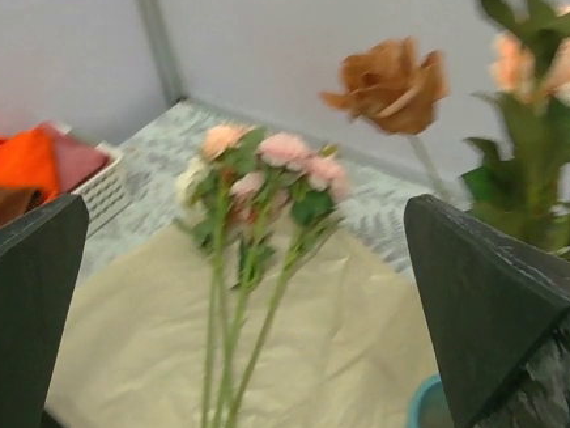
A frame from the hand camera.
- Along the line the hand is pointing, how far ahead of the fingertips does the flower near x=395, y=87 lie?
A. 2 inches
B. 3 inches
- B
- How much do the fingers need to go left or right to get in line with the paper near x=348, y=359?
A. left 4 inches
B. right 4 inches
- B
- Determine whether the gripper is lined up with the flower near x=395, y=87 to a tolerance of 2 inches.
A. Yes
B. No
- B
- How far away along the pointing direction is the paper from the gripper fingertips?
A. 7 inches
B. 4 inches
- B
